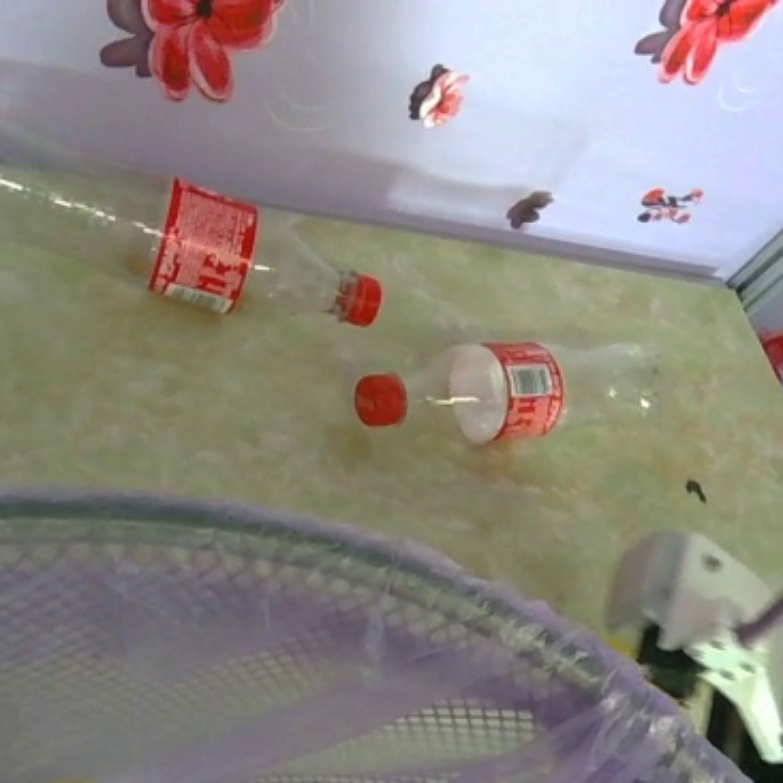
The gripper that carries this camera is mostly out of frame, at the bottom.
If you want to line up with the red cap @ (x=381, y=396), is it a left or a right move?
Left.
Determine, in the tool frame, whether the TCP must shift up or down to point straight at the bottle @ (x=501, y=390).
Down.
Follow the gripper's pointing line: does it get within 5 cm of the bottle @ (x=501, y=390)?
Nope.
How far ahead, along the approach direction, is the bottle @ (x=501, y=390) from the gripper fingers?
About 411 mm.
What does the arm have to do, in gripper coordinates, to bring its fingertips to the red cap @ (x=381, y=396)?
75 mm left; 104 mm down; 381 mm forward.
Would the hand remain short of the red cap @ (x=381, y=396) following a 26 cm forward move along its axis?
Yep.
